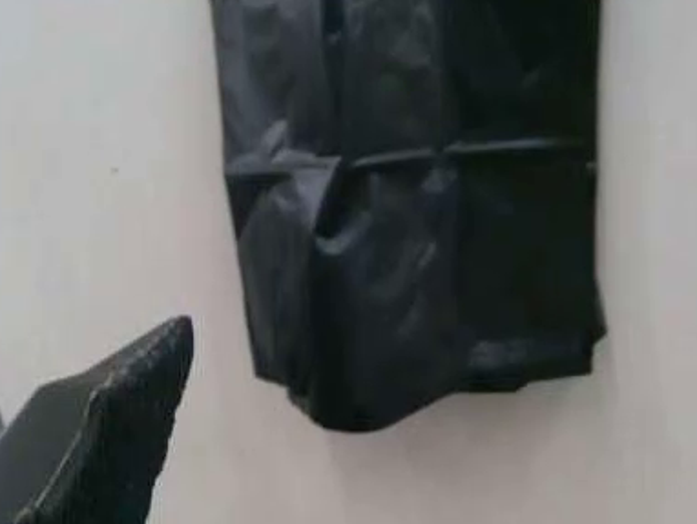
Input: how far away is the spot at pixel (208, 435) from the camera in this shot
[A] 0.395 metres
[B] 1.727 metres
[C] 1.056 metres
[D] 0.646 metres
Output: [D] 0.646 metres
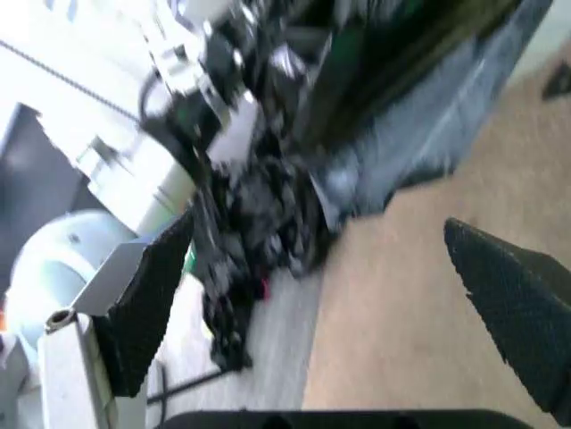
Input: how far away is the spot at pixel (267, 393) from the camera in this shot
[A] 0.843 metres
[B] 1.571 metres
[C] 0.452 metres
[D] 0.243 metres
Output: [A] 0.843 metres
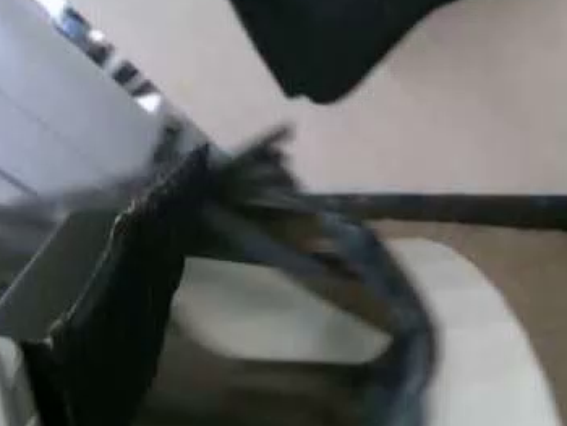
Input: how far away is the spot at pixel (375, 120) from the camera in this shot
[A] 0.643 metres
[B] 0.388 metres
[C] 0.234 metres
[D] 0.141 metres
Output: [A] 0.643 metres
